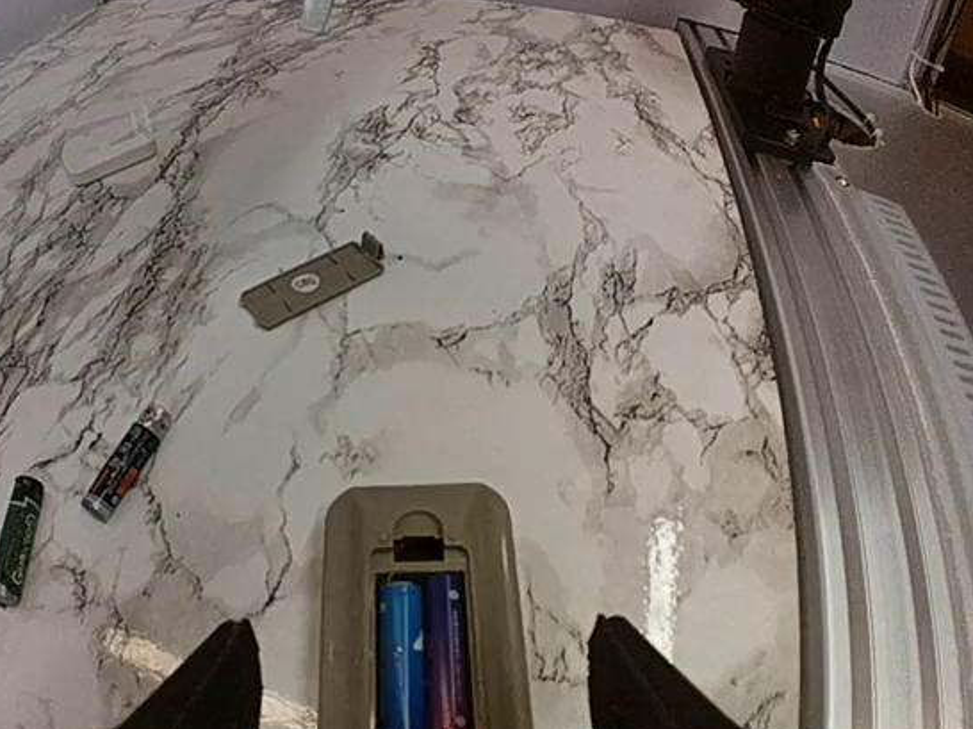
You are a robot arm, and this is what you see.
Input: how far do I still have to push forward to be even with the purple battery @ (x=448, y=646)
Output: 0.021 meters.
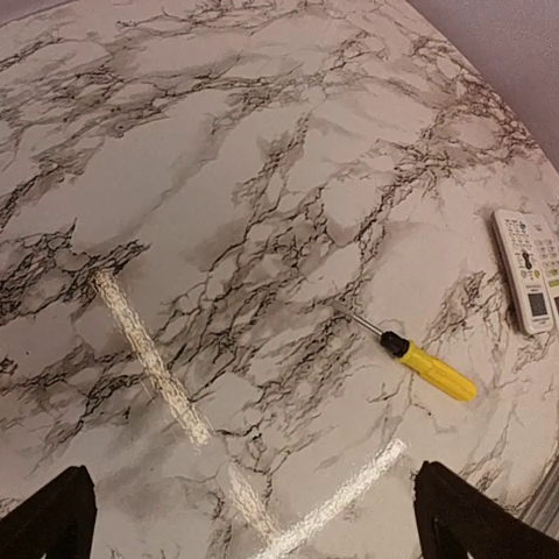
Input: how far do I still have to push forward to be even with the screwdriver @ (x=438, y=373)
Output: 0.161 meters.
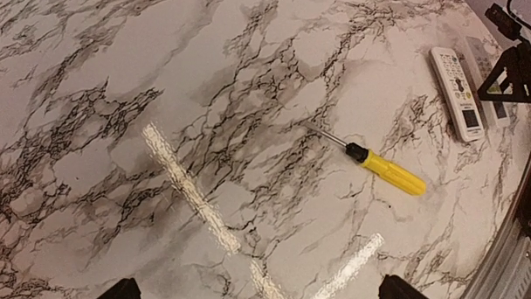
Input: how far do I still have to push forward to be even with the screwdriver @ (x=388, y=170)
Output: 0.170 meters.
